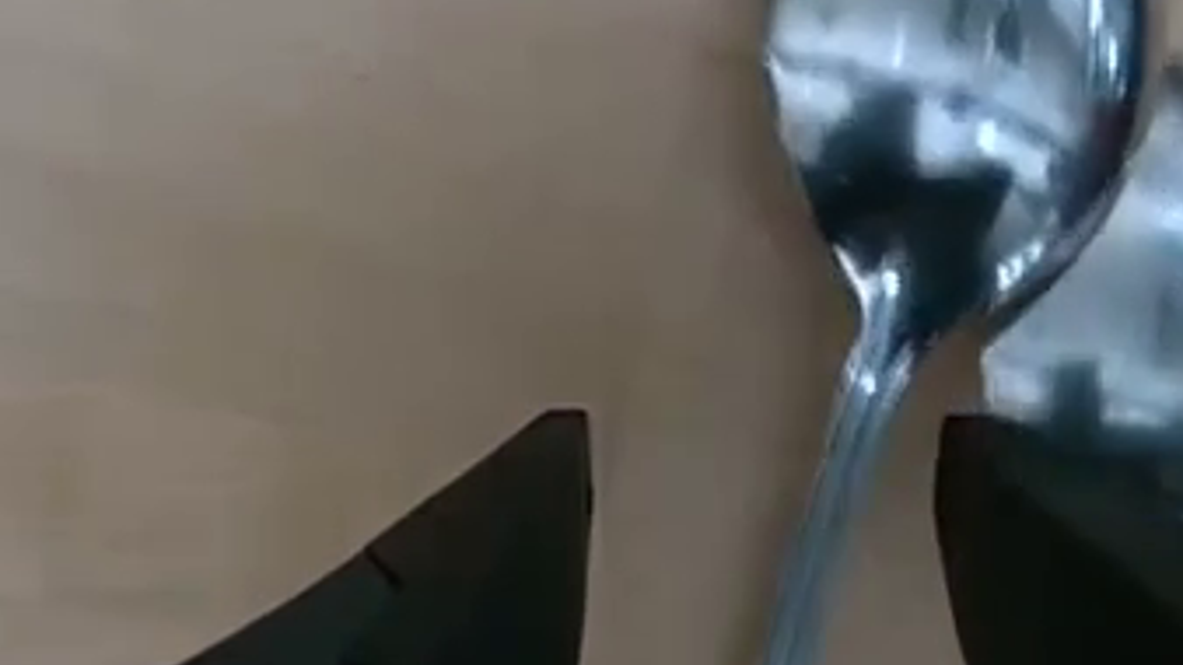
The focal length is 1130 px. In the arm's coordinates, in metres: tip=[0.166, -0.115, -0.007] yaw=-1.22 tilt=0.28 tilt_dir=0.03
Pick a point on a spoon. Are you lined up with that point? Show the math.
Spoon: pixel (957, 8)
Going straight down, the gripper lands at: (762, 430)
Error right in the picture ≈ 0.015 m
Error up in the picture ≈ 0.041 m
Picture right, in the arm's axes = (cos(yaw), sin(yaw)) = (cos(-1.22), sin(-1.22)) = (0.344, -0.939)
Picture up, in the arm's axes = (-sin(yaw), cos(yaw)) = (0.939, 0.344)
Move = error right · picture right + error up · picture up = 0.015 · (0.344, -0.939) + 0.041 · (0.939, 0.344) = (0.044, 0.000) m
Target = tip + move = (0.166, -0.115) + (0.044, 0.000) = (0.210, -0.115) m
Distance to move = √(0.044² + 0.000²) = 0.044 m
Lined up (within 0.02 m)? 0.044 ≥ 0.02, so no
